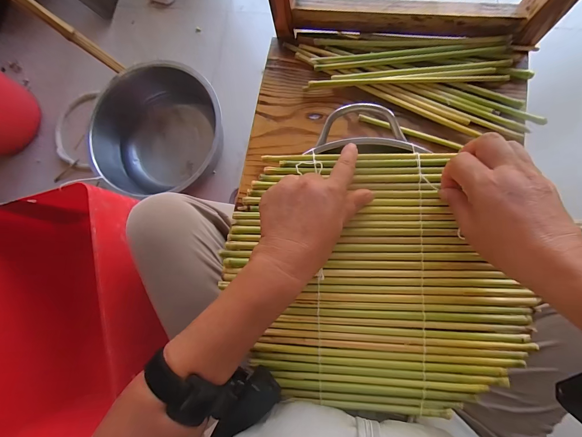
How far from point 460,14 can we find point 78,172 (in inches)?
42.25

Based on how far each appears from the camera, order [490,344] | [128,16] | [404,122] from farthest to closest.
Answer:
[128,16], [404,122], [490,344]

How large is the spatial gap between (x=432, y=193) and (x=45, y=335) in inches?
24.36

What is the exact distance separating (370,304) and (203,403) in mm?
178

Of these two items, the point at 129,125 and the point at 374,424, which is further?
the point at 129,125

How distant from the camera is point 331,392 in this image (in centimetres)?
28.3

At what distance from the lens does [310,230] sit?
0.823ft

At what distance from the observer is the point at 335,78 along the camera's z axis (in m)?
0.41

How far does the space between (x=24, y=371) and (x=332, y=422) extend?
48.5 cm

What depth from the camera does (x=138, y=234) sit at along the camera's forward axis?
0.34 metres

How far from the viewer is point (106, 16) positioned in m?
1.09

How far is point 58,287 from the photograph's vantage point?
511 millimetres

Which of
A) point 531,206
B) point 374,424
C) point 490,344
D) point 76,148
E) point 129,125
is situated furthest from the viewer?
point 76,148

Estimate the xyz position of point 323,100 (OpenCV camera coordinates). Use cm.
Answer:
(4.7, -17.1, 41.9)

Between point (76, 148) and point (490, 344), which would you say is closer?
point (490, 344)

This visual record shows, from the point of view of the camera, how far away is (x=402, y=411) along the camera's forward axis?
273 mm

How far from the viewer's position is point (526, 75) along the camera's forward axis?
0.37m

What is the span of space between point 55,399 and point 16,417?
5.6 centimetres

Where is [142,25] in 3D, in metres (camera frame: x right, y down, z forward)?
(-0.558, -0.726, 1.084)

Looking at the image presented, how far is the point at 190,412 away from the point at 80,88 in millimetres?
1310

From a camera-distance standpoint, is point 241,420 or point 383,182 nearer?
point 241,420

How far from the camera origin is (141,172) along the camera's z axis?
34.54 inches

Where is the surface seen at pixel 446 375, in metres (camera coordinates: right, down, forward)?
(0.149, 0.150, 0.275)
